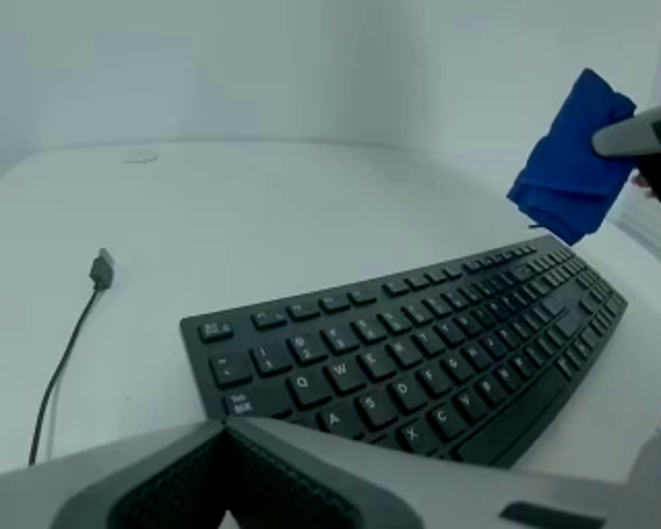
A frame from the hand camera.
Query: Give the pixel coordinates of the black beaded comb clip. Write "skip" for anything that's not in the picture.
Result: skip
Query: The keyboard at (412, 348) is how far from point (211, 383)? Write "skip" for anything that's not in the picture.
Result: 10.1 cm
